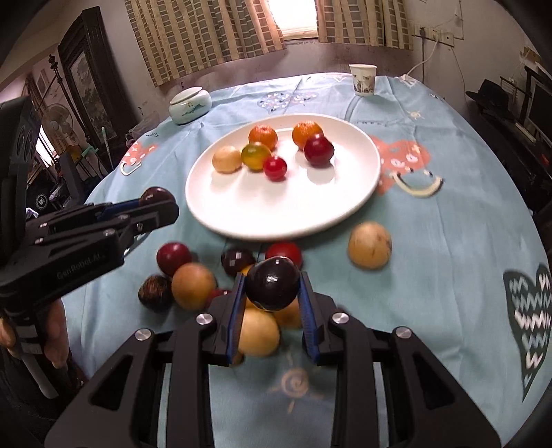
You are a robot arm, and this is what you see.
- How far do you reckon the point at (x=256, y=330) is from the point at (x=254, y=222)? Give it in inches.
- about 4.9 inches
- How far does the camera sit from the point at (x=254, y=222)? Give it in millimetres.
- about 234 millimetres
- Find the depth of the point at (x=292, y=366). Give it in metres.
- about 0.140 metres
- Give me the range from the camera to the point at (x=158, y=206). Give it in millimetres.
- about 136 millimetres
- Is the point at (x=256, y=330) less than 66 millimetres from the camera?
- no
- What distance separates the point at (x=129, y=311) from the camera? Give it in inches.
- about 7.7 inches
